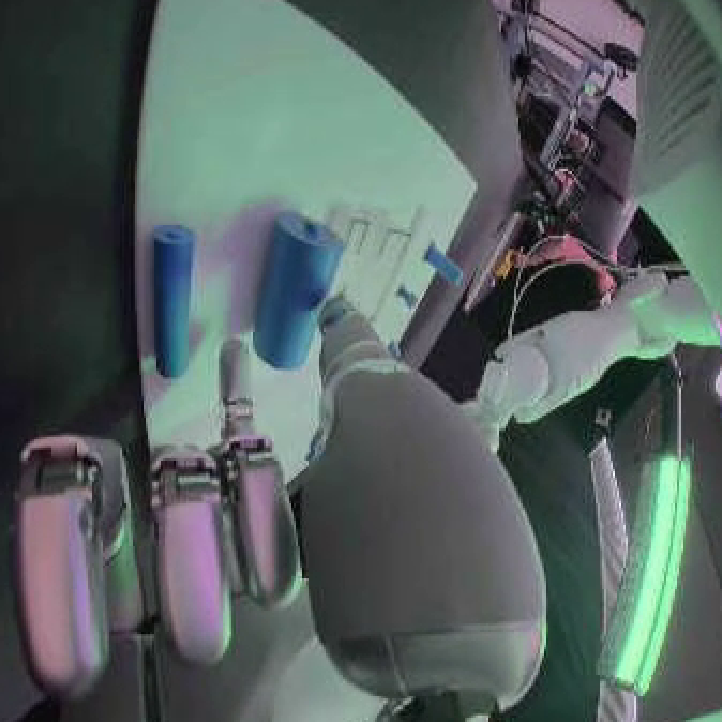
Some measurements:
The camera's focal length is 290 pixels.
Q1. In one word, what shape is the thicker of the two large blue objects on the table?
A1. Cylinder

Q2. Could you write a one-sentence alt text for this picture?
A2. A robot hand reaches over a pale table holding several blue parts, with another robot arm and cluttered equipment in the background.

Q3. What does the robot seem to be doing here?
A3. Handling objects on a tabletop

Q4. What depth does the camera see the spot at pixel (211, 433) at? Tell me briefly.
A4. The depth of the spot at pixel (211, 433) is 6.7 inches.

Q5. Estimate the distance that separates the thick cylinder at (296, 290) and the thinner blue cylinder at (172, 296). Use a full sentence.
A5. The segment joining the thick cylinder at (296, 290) and the thinner blue cylinder at (172, 296) has a length of 2.1 inches.

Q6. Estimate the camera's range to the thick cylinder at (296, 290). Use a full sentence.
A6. In this image, the depth of the thick cylinder at (296, 290) is roughly 5.0 inches.

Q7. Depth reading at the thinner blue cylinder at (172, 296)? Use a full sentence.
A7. Looking through the camera, the thinner blue cylinder at (172, 296) is about 3.6 inches away.

